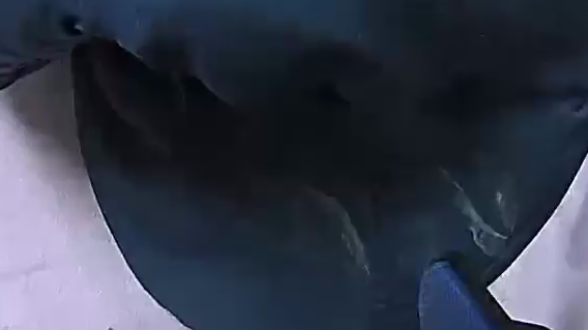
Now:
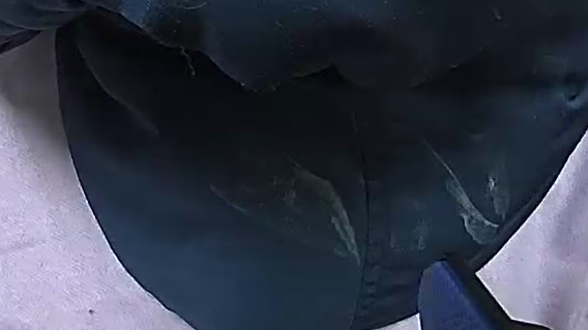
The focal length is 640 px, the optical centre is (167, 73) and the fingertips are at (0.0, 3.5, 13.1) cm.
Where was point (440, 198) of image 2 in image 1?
[448, 213]
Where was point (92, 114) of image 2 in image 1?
[109, 138]
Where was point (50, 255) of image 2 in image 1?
[70, 275]
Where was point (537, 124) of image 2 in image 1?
[543, 137]
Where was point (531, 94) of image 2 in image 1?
[535, 108]
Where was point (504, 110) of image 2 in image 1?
[509, 124]
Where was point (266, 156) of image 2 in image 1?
[274, 176]
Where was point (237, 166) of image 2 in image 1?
[247, 186]
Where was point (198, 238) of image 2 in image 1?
[212, 258]
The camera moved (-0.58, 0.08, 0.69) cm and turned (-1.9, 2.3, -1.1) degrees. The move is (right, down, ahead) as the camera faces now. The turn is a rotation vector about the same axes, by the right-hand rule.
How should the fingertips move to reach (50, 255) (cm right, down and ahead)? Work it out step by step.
Match in image 1: (70, 275)
Lens distortion: small
With the camera's turn undone = (70, 275) rotated by (1.9, -2.3, 1.1) degrees = (41, 251)
Disparity in x = 41 − 50 = -9 px, too small to triangulate
Depth ≈ 29.5 cm
Right of the camera ≈ -5.6 cm
Down from the camera ≈ 8.7 cm
Offset = (right, down, depth) − fingertips = (-5.6, 8.7, 29.5) − (0.0, 3.5, 13.1) = (-5.6, 5.2, 16.4) cm
Is that point where the fingertips would close? no
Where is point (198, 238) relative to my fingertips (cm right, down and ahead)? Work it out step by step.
Match in image 1: (212, 258)
Lens distortion: small
With the camera's turn undone = (212, 258) rotated by (1.9, -2.3, 1.1) degrees = (183, 235)
Disparity in x = 183 − 198 = -15 px
Pixels from centre = 183 − 167 = 16 px
Depth = (focal length × move right − pixels from centre × move ahead) / disparity = (640 × (-0.58) − 16 × 0.69) / (-15) = (-371.2 − 11.04) / (-15) = -382.24 / (-15) = 25.5 cm
Right of the camera ≈ 1.3 cm
Down from the camera ≈ 6.8 cm
Offset = (right, down, depth) − fingertips = (1.3, 6.8, 25.5) − (0.0, 3.5, 13.1) = (1.3, 3.3, 12.4) cm
Is that point where the fingertips would close? no
